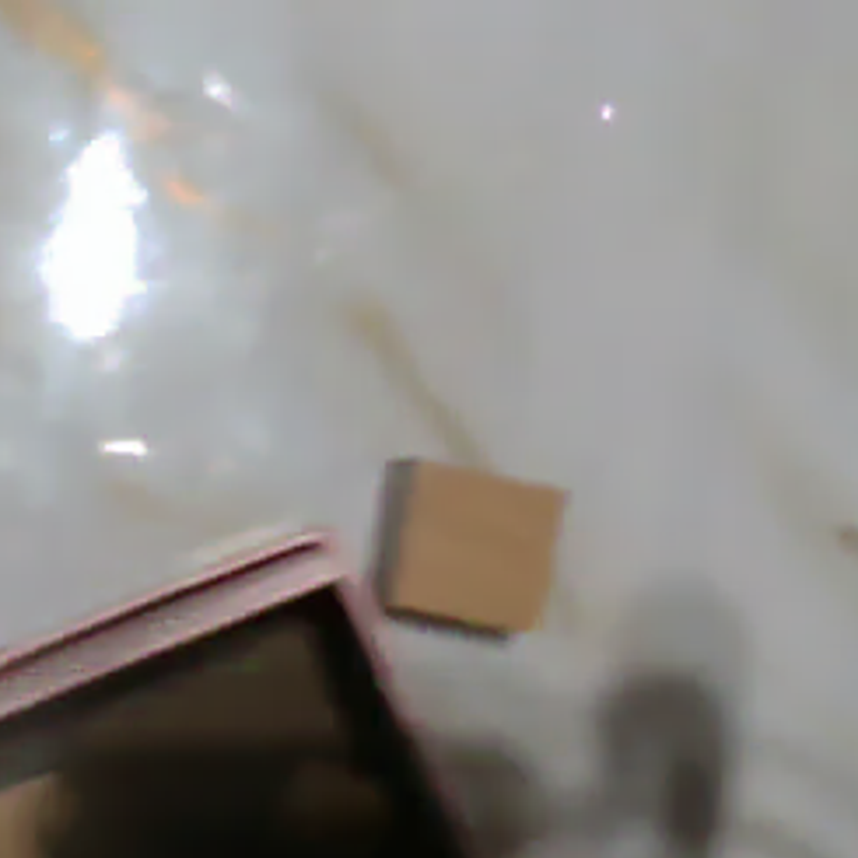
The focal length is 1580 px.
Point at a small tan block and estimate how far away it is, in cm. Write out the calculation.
Pixel: (471, 530)
Edge pixels: (383, 533), (552, 563)
Span in pixels = sqrt((552 - 383)^2 + (563 - 533)^2) = 172 px
Real span: about 3.3 cm
Distance from the camera = focal length * real span / span in pixels = 1580 * 3.3 / 172 = 30.3 cm
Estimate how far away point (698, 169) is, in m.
0.328
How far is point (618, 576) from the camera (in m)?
0.335
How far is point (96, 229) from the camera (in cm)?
32.0
